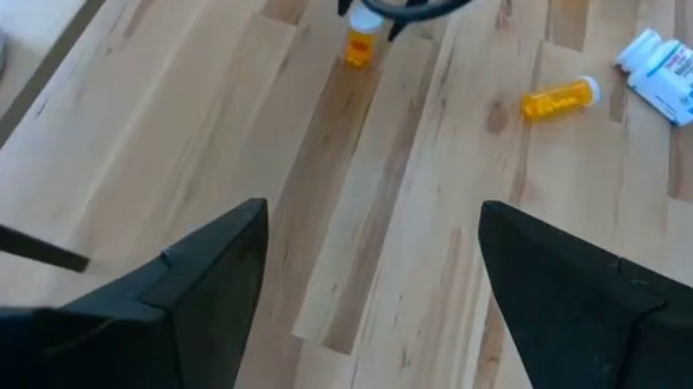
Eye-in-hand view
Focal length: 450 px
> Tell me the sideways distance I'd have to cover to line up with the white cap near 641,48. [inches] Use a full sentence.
The lateral shift required before the jaws line up with the white cap near 641,48 is 10.1 in to the right.
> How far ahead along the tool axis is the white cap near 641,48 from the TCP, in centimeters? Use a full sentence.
For the fingertips to be even with the white cap near 641,48, the arm must advance 30.8 cm.
